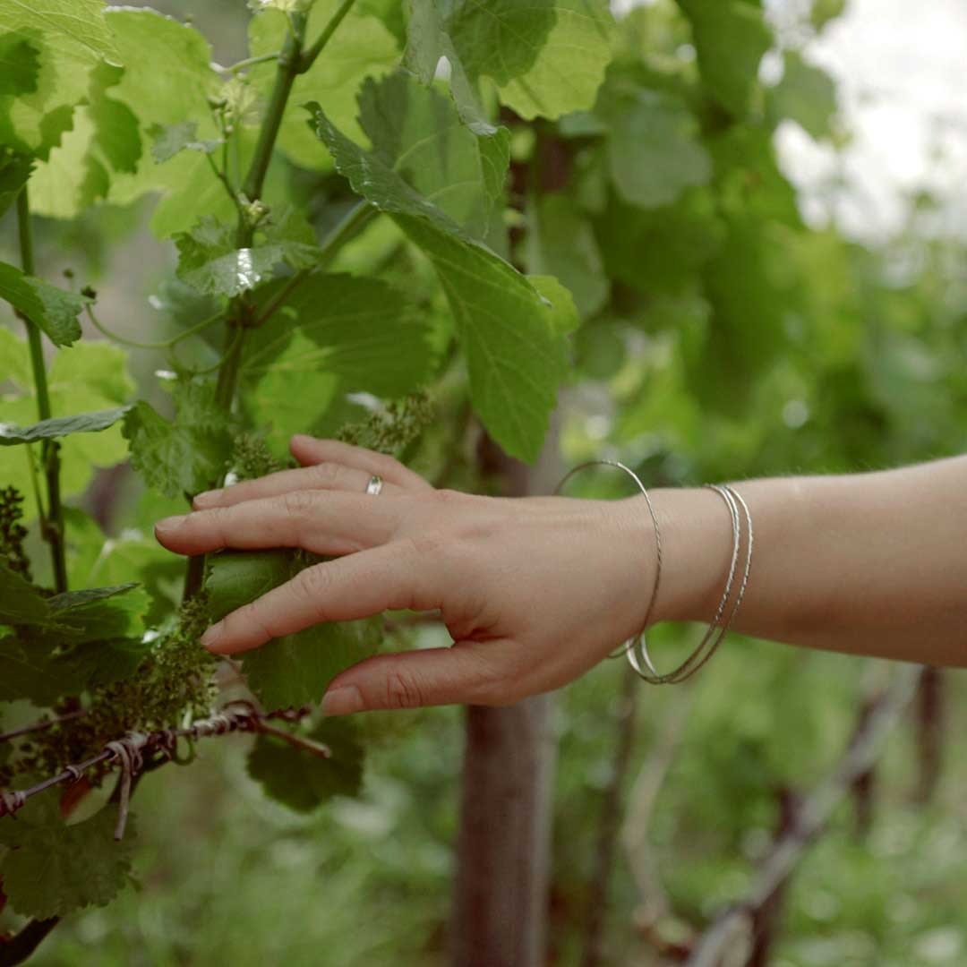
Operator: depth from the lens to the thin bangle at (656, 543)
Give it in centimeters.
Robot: 50.3
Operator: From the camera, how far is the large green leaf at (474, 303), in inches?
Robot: 18.8
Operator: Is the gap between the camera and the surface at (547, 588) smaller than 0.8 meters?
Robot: Yes
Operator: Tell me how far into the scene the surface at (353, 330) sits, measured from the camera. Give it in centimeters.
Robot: 50.7
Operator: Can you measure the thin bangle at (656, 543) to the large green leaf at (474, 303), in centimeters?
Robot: 9.8
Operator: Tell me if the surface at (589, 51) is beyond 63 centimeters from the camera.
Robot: No
